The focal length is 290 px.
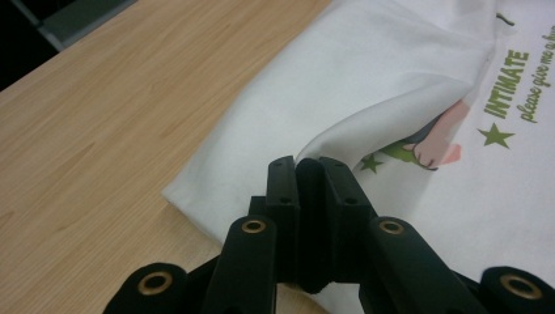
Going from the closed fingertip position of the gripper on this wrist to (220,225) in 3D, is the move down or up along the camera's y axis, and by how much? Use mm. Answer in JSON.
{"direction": "down", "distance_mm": 25}

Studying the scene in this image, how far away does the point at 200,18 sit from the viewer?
1.048ft

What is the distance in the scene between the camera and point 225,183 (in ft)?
0.495

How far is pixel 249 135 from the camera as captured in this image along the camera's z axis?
0.169 m

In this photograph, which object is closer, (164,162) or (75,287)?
(75,287)

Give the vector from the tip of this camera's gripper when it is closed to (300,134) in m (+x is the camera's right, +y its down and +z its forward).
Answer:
(0.004, -0.021, 0.056)

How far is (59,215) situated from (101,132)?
0.245 feet

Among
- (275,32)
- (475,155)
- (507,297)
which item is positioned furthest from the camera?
(275,32)

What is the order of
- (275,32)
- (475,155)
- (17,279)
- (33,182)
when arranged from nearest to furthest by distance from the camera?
1. (475,155)
2. (17,279)
3. (33,182)
4. (275,32)

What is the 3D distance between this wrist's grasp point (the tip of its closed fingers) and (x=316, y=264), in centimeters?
3.8

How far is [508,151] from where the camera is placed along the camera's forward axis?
0.150m

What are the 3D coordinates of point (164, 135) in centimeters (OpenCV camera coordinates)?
(-8.8, -1.7, 22.0)

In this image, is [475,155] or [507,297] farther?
[475,155]

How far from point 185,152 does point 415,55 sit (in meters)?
0.179

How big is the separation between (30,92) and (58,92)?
0.042 meters

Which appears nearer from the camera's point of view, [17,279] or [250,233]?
[250,233]

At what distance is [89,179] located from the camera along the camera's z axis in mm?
210

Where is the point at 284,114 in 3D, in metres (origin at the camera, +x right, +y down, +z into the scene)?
(0.004, -0.027, 0.177)

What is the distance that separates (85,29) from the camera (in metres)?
1.499

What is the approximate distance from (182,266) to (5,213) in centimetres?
15.8

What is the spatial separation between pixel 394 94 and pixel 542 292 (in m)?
0.149

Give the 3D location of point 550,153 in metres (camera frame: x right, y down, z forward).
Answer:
(0.141, -0.002, 0.146)

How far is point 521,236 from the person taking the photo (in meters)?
0.127

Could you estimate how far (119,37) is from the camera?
1.109ft

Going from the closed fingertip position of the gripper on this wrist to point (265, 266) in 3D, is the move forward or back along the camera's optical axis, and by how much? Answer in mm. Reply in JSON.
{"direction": "back", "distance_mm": 56}

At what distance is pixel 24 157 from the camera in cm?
24.2

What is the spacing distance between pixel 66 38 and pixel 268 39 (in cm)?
167.5
